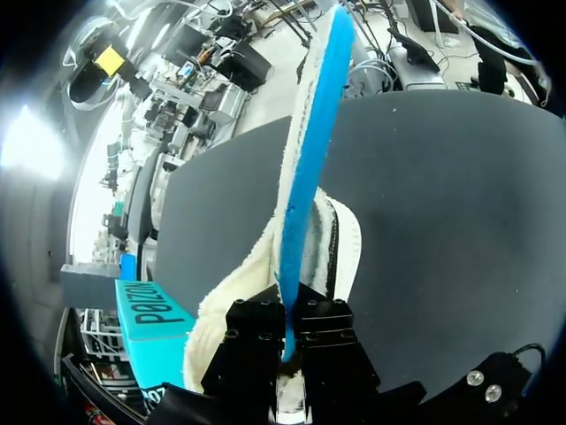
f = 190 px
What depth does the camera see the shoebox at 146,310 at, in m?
about 0.267 m
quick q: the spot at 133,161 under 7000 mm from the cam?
yes
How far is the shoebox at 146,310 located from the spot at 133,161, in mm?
about 4578 mm
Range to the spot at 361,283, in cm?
about 15.5 cm
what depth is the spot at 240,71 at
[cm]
about 148.0 cm
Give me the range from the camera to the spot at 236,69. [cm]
about 145.4 cm
